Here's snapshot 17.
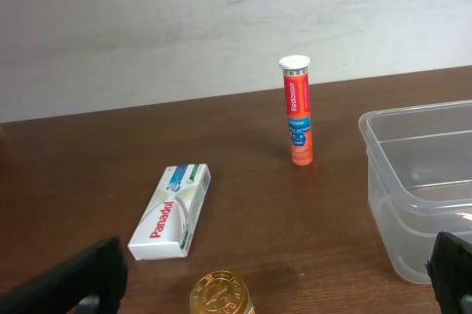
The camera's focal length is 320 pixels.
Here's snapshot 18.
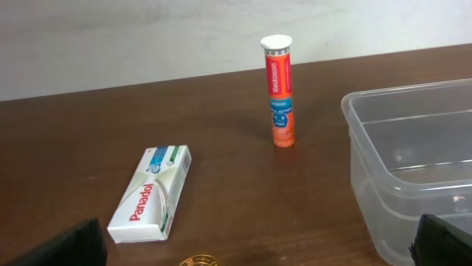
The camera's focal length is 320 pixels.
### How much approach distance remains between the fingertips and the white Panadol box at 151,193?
Roughly 18.6 centimeters.

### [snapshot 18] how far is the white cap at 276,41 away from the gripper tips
27.3 centimeters from the fingertips.

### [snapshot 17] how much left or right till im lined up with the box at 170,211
It comes to 11.2 centimeters left.

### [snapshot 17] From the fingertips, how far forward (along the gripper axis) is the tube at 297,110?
Looks like 27.0 centimeters.

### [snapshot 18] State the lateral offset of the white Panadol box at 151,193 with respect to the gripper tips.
Best guess: 11.1 centimeters left.

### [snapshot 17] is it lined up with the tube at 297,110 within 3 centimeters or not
no

